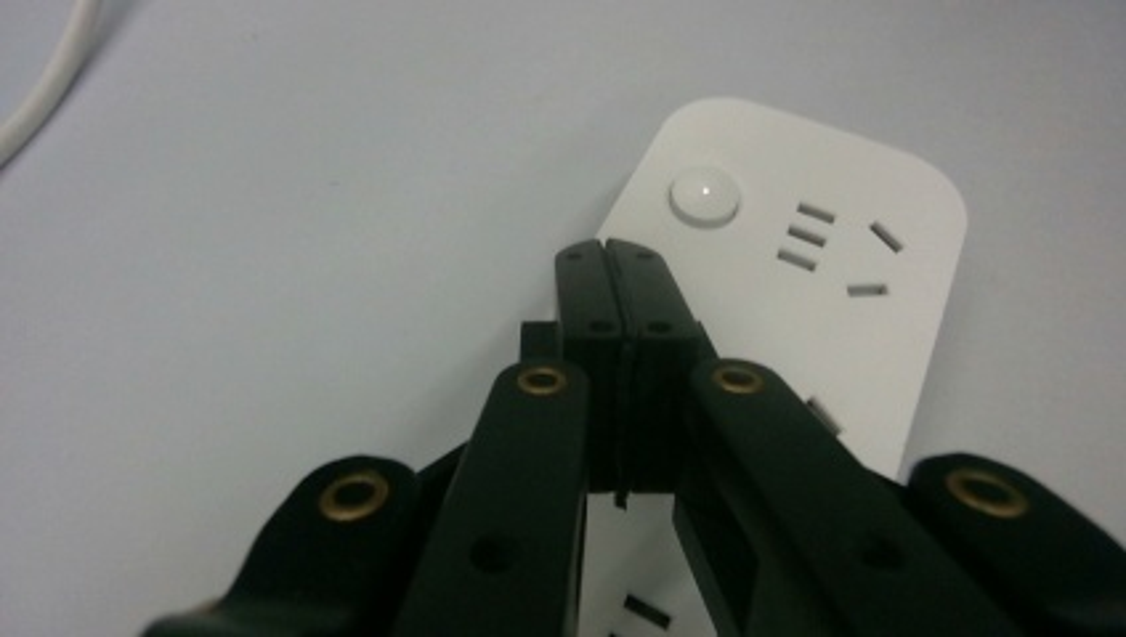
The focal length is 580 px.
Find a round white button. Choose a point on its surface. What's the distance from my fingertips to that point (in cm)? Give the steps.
Where the fingertips would meet: pixel (614, 329), depth: about 11.2 cm
Round white button: pixel (705, 195), depth: about 12.3 cm
Ahead = object depth - fingertip depth = 12.3 - 11.2 = 1.1 cm
Right of the fingertips: about 2.0 cm
Down from the fingertips: about -2.8 cm
Distance = sqrt(ahead^2 + right^2 + down^2) = sqrt(1.1^2 + 2.0^2 + (-2.8)^2) = 3.6 cm
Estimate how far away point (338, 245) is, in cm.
16.1
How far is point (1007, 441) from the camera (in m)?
0.128
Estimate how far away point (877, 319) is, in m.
0.111
